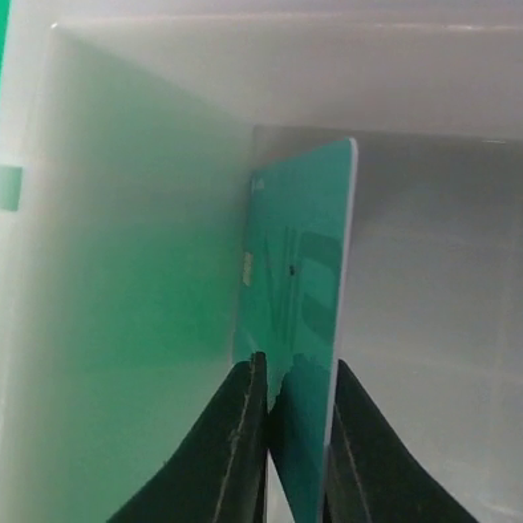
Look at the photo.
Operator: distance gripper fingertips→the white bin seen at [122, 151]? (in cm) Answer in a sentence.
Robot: The white bin seen at [122, 151] lies roughly 5.3 centimetres from the fingertips.
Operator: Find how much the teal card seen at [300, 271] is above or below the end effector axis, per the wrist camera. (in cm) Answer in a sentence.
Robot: In the wrist camera image, the vertical offset of the teal card seen at [300, 271] from the gripper's pointing line is 2.0 centimetres up.
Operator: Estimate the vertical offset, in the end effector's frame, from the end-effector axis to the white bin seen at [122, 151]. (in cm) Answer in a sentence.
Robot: The up/down move of the end effector in its own frame that lines it up with the white bin seen at [122, 151] is 4.0 centimetres up.
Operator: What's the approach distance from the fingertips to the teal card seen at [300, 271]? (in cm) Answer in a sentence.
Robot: The forward distance from the fingertips along the tool axis to the teal card seen at [300, 271] is 0.7 centimetres.
